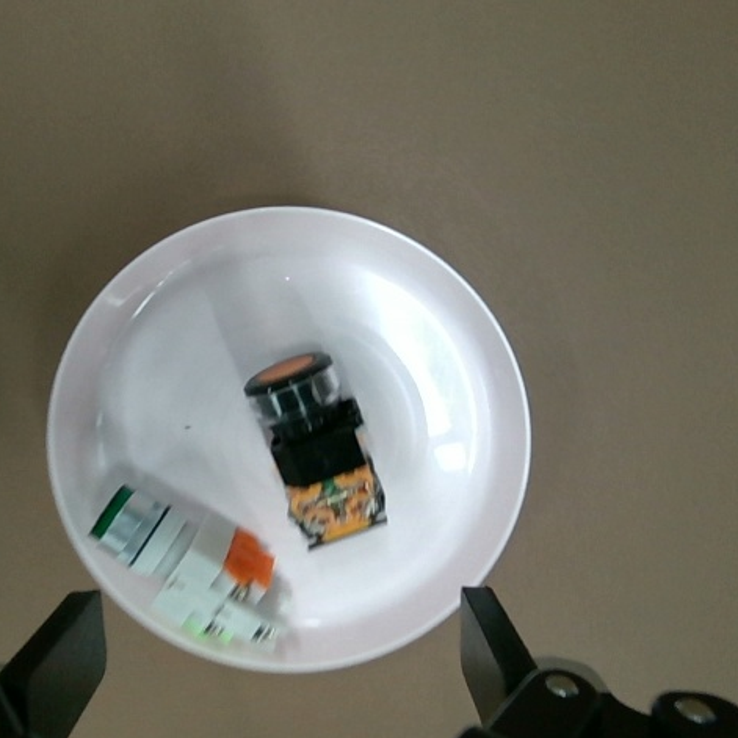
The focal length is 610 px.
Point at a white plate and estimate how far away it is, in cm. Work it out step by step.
Location: (243, 290)
Endpoints: (47, 439), (528, 439)
Size in the image = 528 - 47 = 481 px
True size ≈ 18.4 cm
Distance from the camera = focal length * true size / size in the image = 610 * 18.4 / 481 = 23.3 cm
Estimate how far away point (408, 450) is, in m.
0.246
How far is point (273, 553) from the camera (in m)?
0.253
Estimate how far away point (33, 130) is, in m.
0.226
